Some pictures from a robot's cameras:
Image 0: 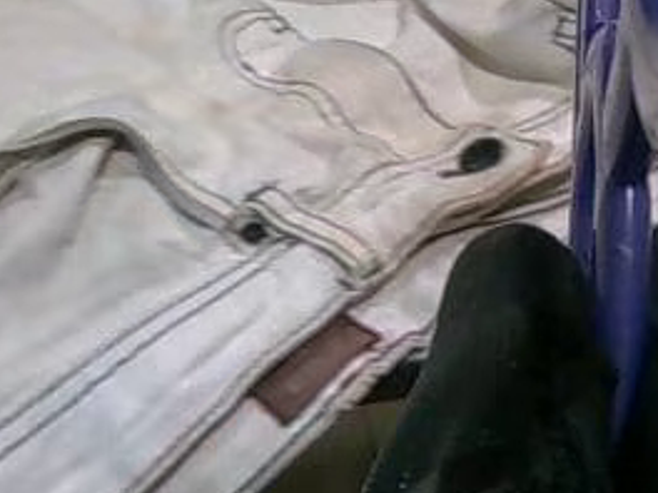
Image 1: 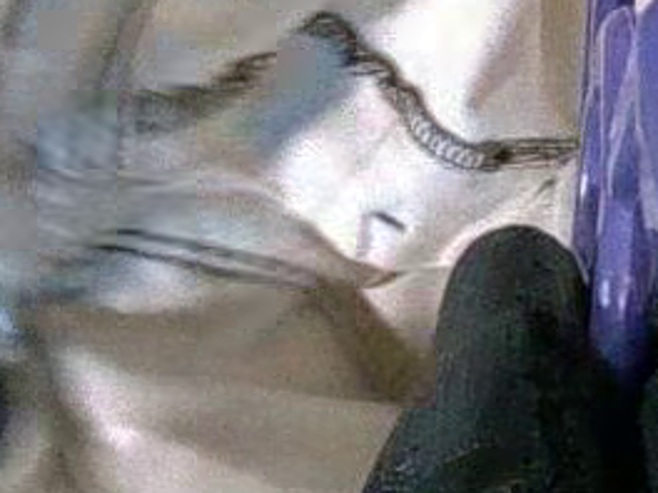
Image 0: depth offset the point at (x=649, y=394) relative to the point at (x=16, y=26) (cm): -34.4
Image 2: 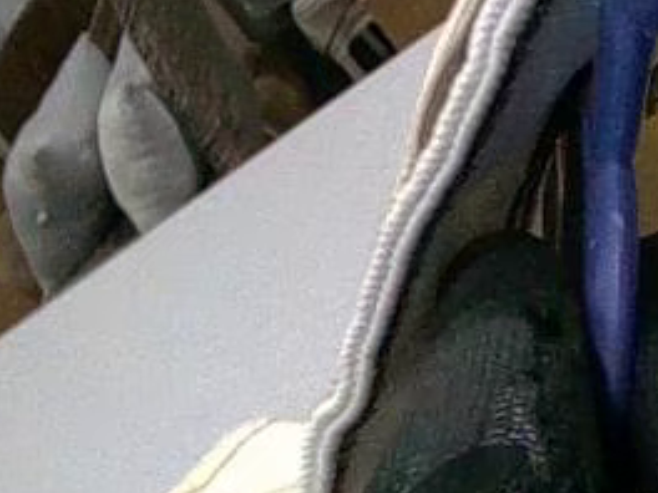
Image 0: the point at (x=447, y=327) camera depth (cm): 7.7
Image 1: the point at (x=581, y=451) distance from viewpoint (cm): 6.6
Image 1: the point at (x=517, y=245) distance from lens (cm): 8.4
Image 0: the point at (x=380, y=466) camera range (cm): 7.0
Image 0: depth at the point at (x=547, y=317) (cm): 7.1
